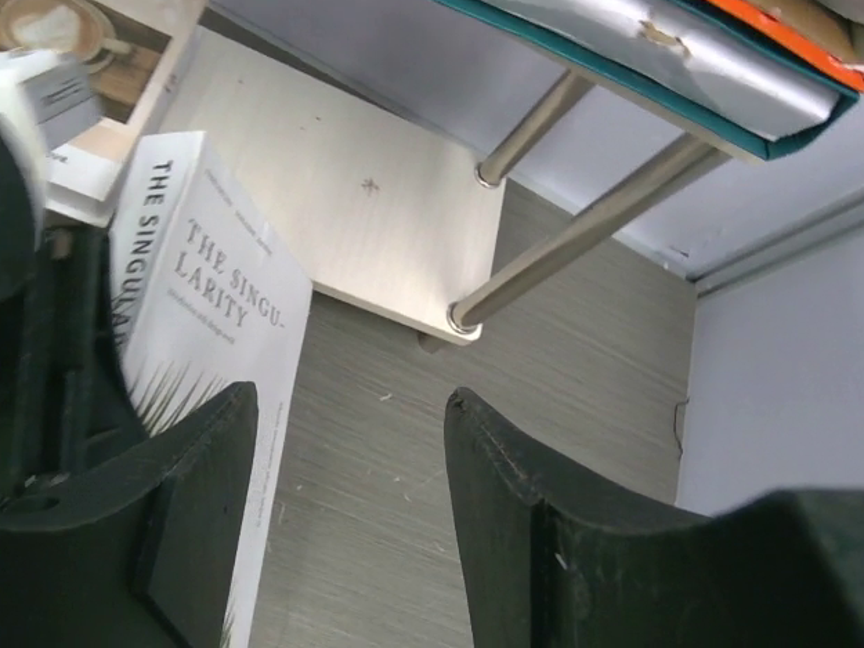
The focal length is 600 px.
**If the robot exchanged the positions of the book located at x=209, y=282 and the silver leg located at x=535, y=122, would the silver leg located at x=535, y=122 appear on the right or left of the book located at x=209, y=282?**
Left.

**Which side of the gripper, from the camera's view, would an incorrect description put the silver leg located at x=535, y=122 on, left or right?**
Left.

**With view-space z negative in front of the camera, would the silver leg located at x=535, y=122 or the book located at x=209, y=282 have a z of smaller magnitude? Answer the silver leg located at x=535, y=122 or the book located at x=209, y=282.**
The book.

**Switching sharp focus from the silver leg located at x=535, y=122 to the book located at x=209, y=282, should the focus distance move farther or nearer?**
Nearer.

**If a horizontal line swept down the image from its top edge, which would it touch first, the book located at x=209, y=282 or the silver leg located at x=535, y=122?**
The silver leg.

